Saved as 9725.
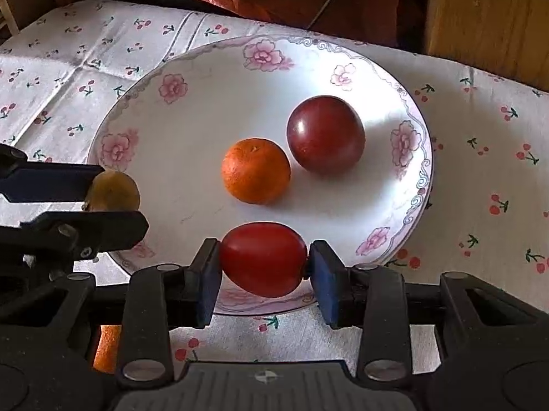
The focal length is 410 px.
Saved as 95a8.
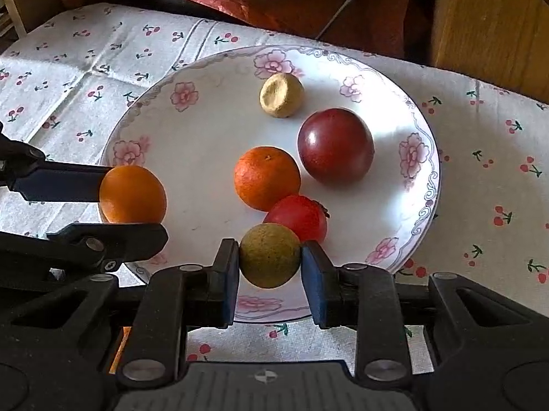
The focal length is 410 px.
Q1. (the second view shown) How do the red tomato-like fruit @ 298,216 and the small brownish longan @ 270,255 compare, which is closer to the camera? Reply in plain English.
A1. Looking at the red tomato-like fruit @ 298,216 and the small brownish longan @ 270,255, what sits nearer the lens is the small brownish longan.

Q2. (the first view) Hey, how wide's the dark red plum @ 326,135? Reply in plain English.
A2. The dark red plum @ 326,135 measures 39 millimetres across.

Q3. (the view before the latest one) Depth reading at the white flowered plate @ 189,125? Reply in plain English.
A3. From where the picture was taken, the white flowered plate @ 189,125 is about 255 millimetres away.

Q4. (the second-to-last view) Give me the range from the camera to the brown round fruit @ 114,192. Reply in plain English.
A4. In camera coordinates, the brown round fruit @ 114,192 has a depth of 174 millimetres.

